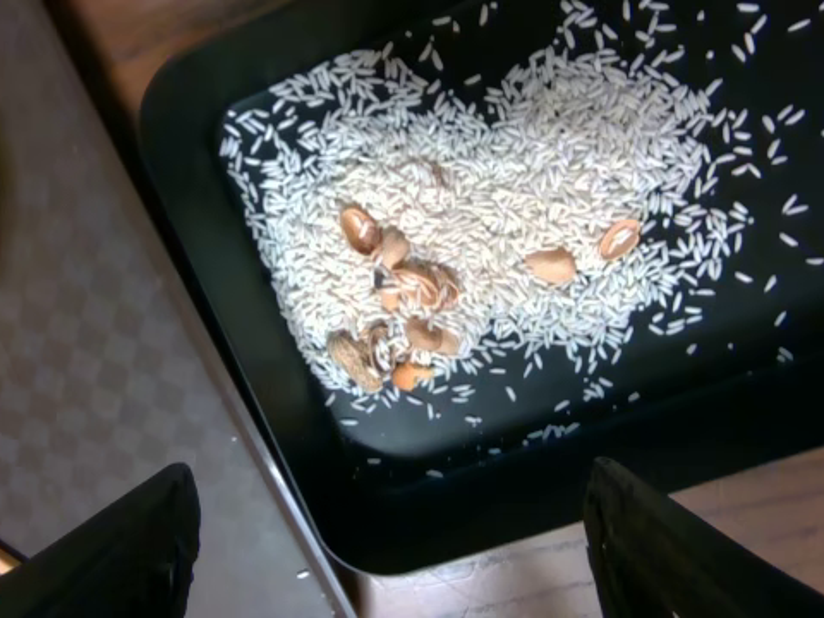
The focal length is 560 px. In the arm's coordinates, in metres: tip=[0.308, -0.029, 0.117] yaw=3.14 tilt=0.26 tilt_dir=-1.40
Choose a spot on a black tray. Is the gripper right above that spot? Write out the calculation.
Black tray: at (735, 411)
Spot straight below the gripper: (396, 341)
Error right in the image: about 0.127 m
Error up in the image: about -0.024 m
Image right, in the arm's axes = (cos(yaw), sin(yaw)) = (cos(3.14), sin(3.14)) = (-1.000, 0.002)
Image up, in the arm's axes = (-sin(yaw), cos(yaw)) = (-0.002, -1.000)
Move = error right * image right + error up * image up = 0.127 * (-1.000, 0.002) + (-0.024) * (-0.002, -1.000) = (-0.127, 0.024) m
New position = tip + move = (0.308, -0.029) + (-0.127, 0.024) = (0.181, -0.005) m
Distance to move = sqrt((-0.127)^2 + 0.024^2) = 0.129 m
Lined up (within 0.02 m)? 0.129 >= 0.02, so no
